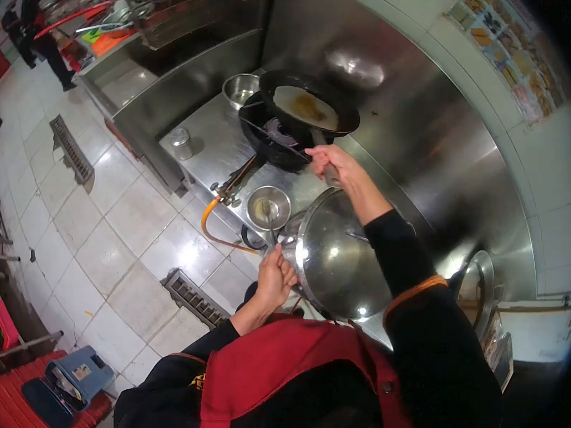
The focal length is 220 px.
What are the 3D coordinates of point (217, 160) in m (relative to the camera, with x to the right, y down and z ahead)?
(-0.225, -0.180, 0.698)

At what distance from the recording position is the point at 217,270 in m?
1.240

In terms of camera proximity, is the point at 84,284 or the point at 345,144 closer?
the point at 345,144

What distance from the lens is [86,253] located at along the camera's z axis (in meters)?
1.001

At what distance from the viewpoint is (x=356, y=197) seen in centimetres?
36.2

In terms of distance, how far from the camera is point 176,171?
3.198 ft

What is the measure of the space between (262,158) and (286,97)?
211 mm

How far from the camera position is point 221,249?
1.256 metres

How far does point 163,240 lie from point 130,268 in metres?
0.301

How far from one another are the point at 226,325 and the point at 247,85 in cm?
77.4

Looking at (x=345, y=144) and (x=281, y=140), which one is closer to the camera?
(x=281, y=140)

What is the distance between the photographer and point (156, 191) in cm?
122.2

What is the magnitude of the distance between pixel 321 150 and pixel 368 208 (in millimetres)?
143

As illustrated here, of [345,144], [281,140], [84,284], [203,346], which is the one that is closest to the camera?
[203,346]

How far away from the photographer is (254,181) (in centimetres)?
71.3

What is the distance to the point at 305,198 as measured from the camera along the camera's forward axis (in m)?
0.717

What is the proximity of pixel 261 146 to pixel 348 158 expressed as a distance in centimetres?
32.3

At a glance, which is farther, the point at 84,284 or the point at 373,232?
the point at 84,284

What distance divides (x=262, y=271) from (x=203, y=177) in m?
0.430

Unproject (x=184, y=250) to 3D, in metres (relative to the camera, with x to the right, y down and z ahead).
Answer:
(-0.592, 0.216, 1.191)

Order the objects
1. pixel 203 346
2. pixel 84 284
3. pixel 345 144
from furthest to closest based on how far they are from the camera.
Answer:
1. pixel 84 284
2. pixel 345 144
3. pixel 203 346

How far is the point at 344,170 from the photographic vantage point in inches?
14.91

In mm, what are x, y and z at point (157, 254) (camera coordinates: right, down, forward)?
(-770, 251, 1155)
